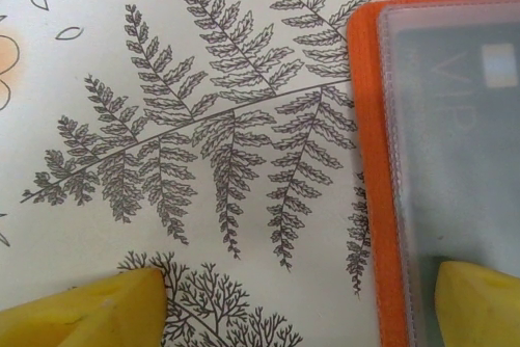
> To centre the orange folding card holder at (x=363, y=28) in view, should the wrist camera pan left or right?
Right
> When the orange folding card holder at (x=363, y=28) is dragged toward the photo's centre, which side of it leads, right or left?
Left
